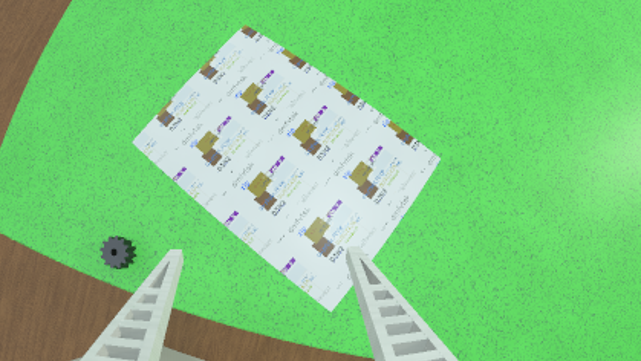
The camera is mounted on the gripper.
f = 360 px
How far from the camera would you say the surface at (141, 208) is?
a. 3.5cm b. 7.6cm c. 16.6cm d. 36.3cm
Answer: d. 36.3cm
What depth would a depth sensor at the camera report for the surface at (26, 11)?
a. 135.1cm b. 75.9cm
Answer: a. 135.1cm
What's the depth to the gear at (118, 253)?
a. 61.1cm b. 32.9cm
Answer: b. 32.9cm
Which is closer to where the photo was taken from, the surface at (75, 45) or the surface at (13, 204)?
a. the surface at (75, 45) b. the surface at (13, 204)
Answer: b. the surface at (13, 204)
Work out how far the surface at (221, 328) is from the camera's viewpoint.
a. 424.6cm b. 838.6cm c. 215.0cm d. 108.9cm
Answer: d. 108.9cm
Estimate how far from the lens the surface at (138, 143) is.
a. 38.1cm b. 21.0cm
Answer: a. 38.1cm
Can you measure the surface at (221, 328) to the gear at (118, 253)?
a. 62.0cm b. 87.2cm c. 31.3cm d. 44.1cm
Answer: b. 87.2cm
